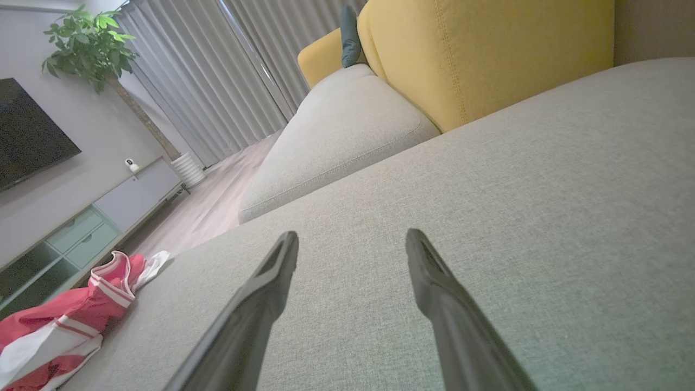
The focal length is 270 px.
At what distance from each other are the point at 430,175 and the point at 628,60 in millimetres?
476

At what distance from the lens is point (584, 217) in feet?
0.596

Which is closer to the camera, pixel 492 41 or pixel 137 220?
pixel 492 41

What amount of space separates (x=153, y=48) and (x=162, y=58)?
13.6 cm

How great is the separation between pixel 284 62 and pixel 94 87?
2032mm

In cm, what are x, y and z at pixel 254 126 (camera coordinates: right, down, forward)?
(-129.0, -126.6, 370.7)

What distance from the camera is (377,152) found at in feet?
1.956

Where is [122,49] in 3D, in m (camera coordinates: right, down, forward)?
(-2.266, -1.692, 2.584)

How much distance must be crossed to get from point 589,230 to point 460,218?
87 mm

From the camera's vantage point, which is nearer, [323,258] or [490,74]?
[323,258]

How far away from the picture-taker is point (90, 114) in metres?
2.586

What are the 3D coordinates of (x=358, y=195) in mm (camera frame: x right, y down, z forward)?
(13, -28, 347)

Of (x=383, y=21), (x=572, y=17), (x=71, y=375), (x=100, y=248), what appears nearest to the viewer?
(x=71, y=375)

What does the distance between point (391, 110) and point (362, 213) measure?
0.505 meters

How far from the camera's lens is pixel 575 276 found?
0.515 feet

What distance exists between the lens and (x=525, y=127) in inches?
12.02

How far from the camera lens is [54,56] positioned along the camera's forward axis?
2311 mm

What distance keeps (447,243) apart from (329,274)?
4.22 inches

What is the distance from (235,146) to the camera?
3853 mm

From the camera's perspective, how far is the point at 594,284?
14.9 cm

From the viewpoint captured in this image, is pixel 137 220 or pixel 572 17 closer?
pixel 572 17

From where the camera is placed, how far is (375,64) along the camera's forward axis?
1.601 meters

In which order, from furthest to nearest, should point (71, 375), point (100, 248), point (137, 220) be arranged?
point (137, 220)
point (100, 248)
point (71, 375)
